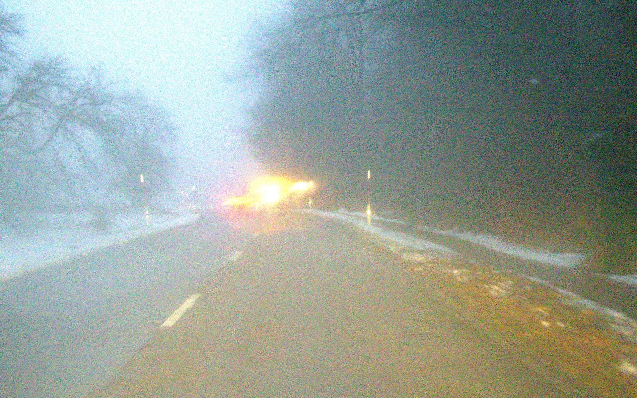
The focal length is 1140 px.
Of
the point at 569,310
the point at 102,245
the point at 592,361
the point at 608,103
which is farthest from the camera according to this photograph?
the point at 102,245

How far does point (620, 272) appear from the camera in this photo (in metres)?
23.2

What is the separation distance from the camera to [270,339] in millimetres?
11688

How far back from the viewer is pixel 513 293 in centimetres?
1578

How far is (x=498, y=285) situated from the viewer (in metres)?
17.3

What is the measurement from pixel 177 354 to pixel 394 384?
2522mm

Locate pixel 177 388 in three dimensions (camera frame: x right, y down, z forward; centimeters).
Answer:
(-108, 150, 891)

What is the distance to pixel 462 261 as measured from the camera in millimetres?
22717

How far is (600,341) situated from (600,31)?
1580 cm

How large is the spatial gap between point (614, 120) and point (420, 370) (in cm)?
1749

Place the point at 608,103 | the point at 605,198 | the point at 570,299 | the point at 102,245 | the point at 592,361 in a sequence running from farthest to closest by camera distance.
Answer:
the point at 102,245, the point at 605,198, the point at 608,103, the point at 570,299, the point at 592,361

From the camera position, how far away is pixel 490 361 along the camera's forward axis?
10.6 meters

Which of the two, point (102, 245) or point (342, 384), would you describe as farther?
point (102, 245)

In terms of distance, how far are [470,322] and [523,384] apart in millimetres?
4559

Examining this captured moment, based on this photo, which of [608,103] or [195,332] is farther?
[608,103]

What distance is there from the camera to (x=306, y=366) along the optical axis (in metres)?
10.0

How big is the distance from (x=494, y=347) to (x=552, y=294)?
4120 millimetres

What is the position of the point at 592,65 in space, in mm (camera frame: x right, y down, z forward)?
(6038, -2818, 24903)

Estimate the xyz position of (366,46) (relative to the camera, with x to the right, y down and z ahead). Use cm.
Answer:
(125, -369, 2854)

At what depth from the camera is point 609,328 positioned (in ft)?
39.7

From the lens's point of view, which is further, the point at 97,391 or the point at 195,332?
the point at 195,332

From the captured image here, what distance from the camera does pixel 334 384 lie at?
9.13 metres

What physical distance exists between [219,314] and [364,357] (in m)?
3.75
